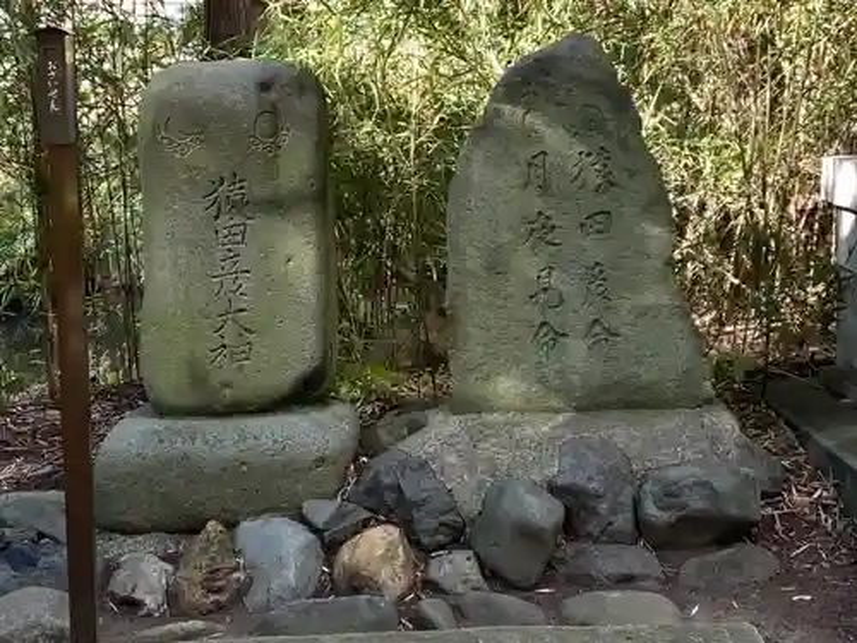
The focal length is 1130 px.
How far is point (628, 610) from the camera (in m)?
2.74
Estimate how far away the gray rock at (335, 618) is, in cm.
262.5
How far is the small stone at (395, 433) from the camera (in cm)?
349.8
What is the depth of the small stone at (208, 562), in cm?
289.3
